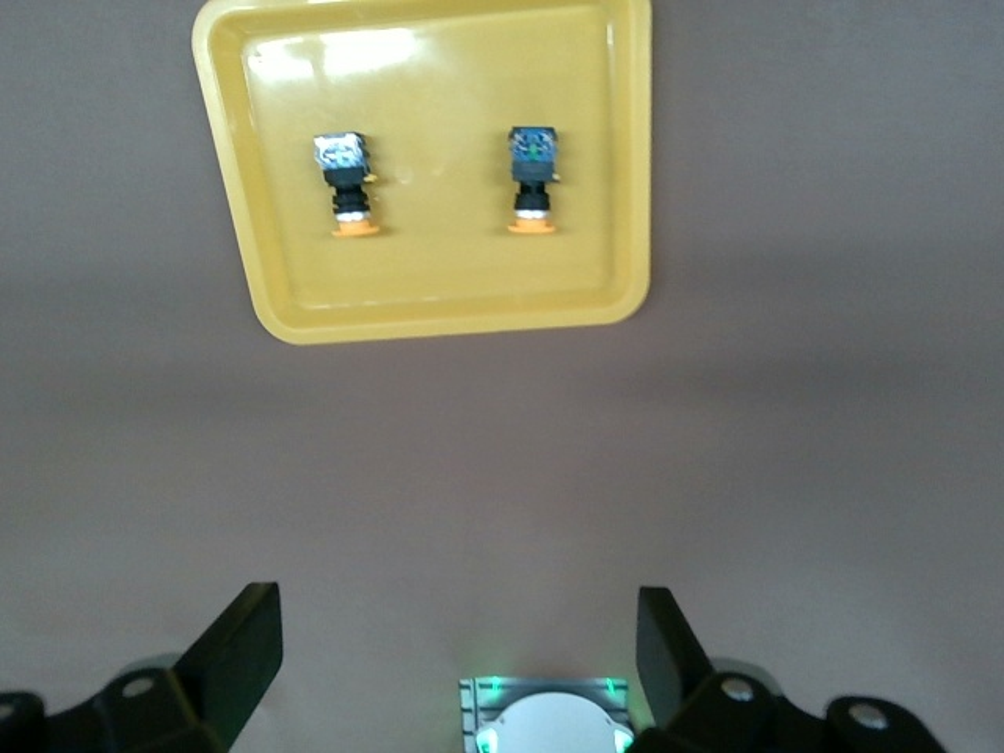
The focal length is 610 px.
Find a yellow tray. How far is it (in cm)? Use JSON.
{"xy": [236, 173], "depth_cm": 47.4}
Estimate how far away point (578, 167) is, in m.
0.492
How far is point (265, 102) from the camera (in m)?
0.480
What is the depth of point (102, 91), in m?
0.480
